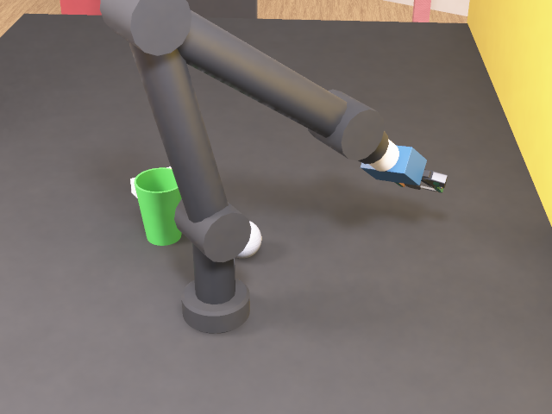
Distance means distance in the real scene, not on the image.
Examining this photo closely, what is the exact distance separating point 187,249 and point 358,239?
0.829 ft

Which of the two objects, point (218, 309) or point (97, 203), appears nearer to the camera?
point (218, 309)

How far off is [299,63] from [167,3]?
104.7 centimetres

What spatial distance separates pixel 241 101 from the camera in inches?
65.40

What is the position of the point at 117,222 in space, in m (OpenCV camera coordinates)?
(-0.243, 0.023, 1.276)

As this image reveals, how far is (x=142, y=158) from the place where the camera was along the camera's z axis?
4.769 feet

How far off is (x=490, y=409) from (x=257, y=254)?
409mm

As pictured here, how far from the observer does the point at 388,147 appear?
1.08m

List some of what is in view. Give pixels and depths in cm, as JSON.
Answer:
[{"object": "cup", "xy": [159, 204], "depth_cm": 117.4}]

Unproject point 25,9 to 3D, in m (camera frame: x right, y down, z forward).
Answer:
(-1.261, -0.996, 4.189)

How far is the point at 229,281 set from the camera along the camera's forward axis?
1.04 metres

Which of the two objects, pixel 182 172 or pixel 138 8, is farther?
pixel 182 172

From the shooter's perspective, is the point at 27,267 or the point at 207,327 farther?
the point at 27,267

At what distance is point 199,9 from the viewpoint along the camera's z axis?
8.845 feet

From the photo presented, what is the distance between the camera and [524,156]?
1448 mm

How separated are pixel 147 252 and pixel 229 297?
20.7 centimetres

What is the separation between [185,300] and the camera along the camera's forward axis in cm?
105.4

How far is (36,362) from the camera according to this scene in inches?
39.55
